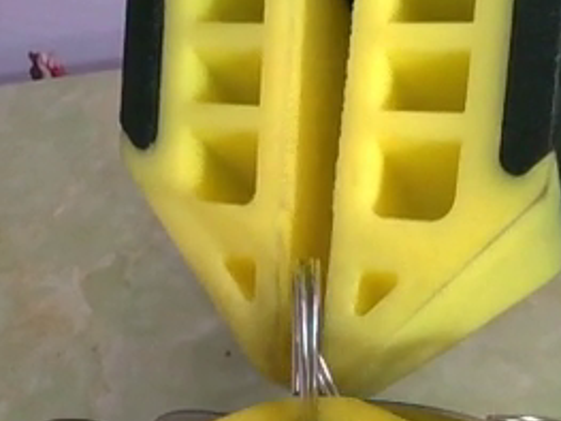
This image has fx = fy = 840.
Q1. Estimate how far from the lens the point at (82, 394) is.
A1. The point at (82, 394) sits about 40.3 cm away.

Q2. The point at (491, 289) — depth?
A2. Maybe 10.5 cm.

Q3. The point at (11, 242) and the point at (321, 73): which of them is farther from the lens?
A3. The point at (11, 242) is further away.

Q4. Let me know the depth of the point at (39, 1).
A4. Maybe 75.5 cm.

